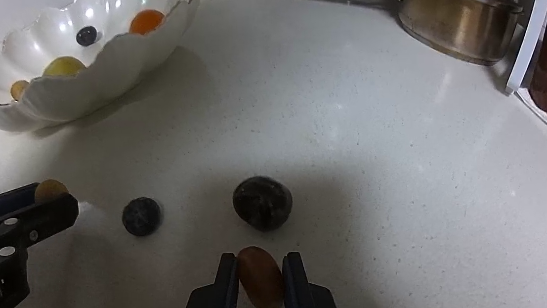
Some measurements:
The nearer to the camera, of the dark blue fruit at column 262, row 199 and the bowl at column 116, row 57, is the dark blue fruit.
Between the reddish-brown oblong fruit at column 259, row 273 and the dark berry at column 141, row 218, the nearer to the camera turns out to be the reddish-brown oblong fruit.
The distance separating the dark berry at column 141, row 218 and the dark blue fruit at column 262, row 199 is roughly 0.066 meters.
